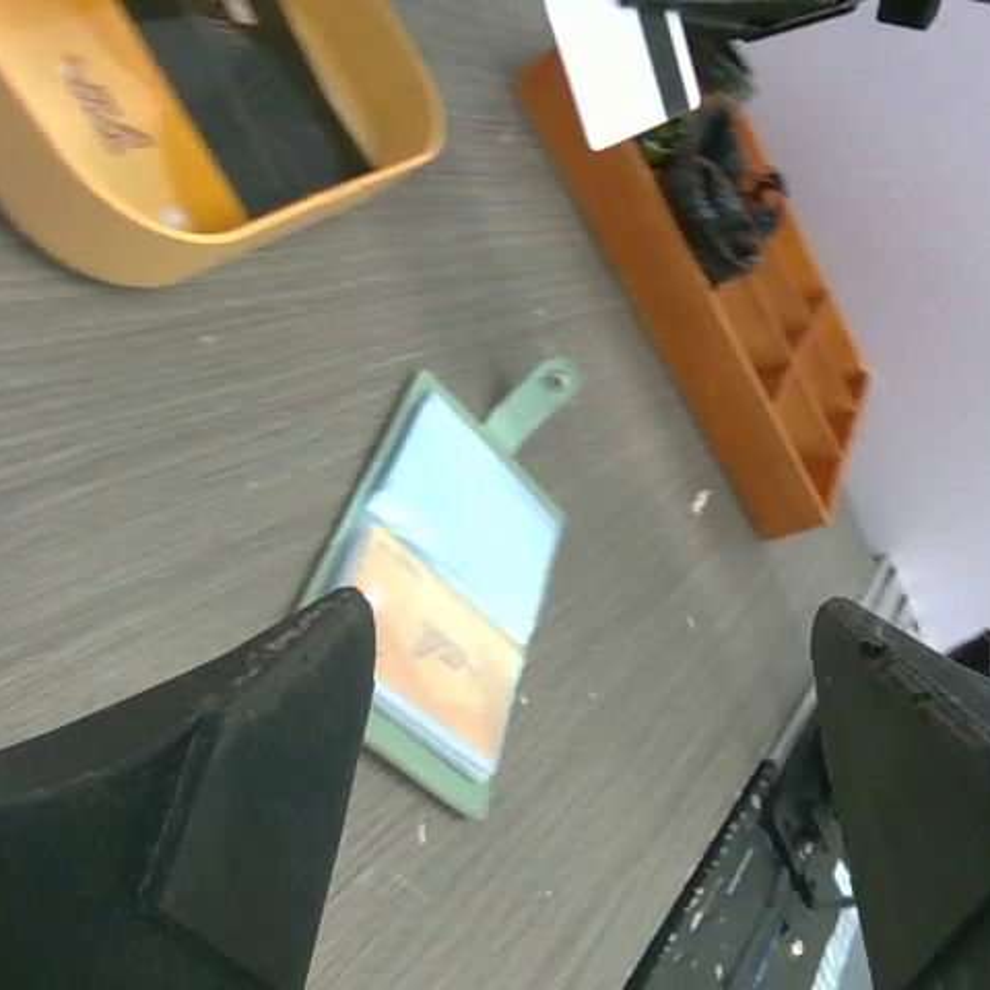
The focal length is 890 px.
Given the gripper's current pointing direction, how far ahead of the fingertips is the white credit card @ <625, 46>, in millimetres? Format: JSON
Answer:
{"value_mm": 188}
